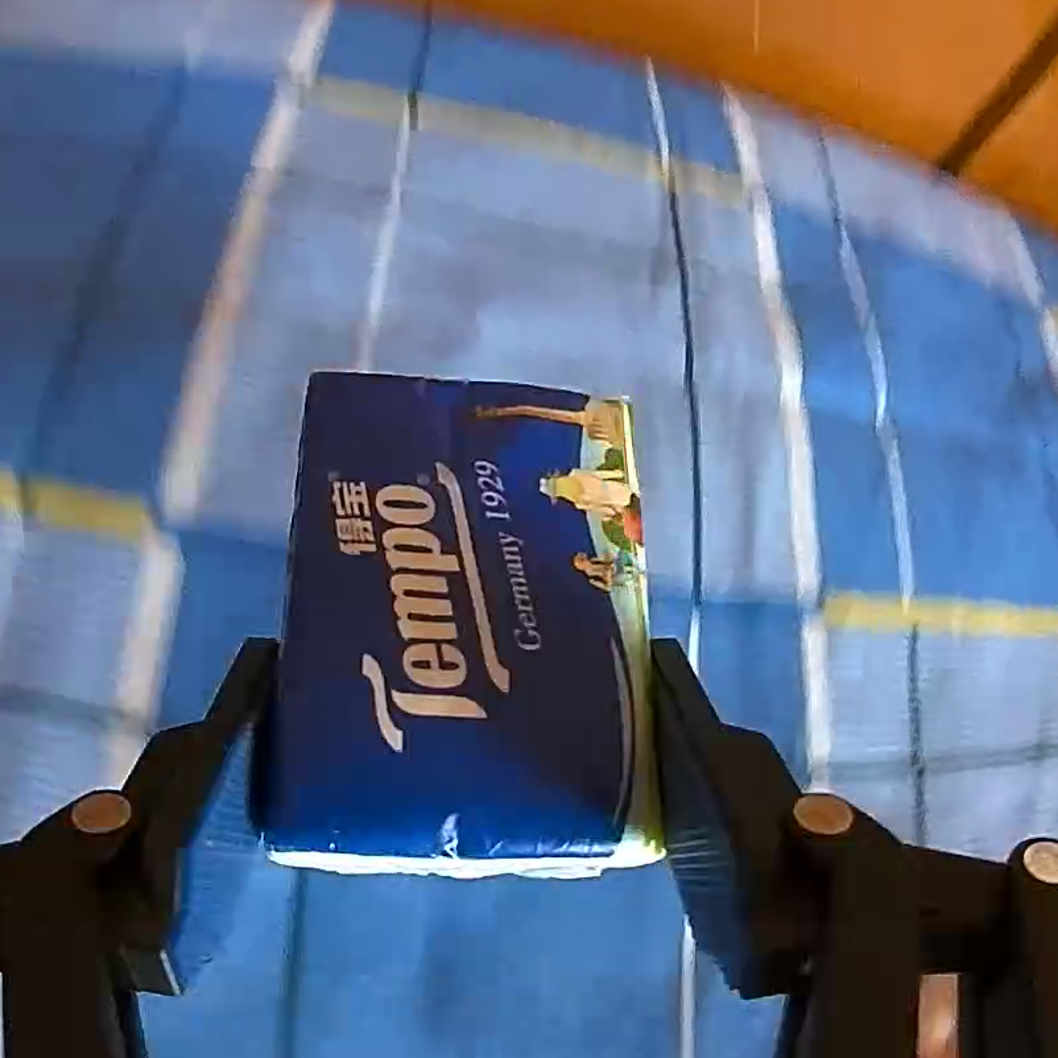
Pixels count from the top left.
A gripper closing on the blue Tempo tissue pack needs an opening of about 4.8 cm.
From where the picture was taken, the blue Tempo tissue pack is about 9.8 cm away.
